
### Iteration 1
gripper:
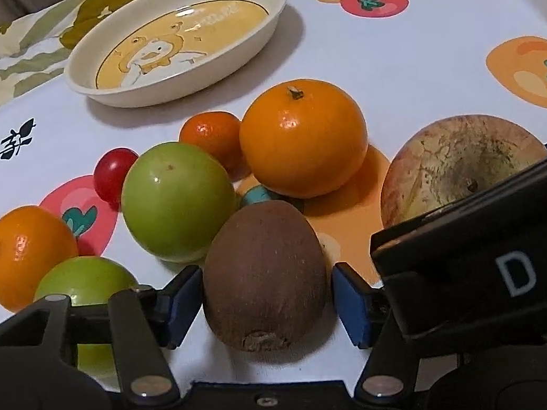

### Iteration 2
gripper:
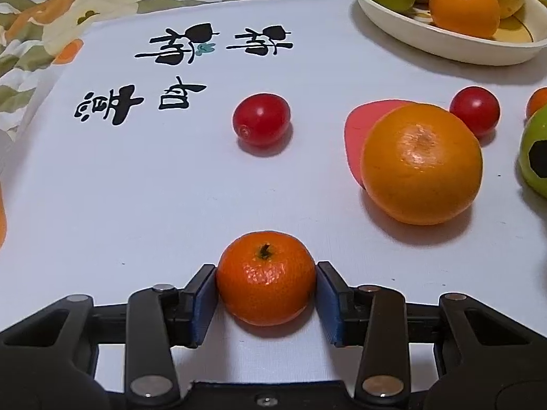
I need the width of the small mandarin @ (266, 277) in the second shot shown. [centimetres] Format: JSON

{"estimate_cm": 3.6}

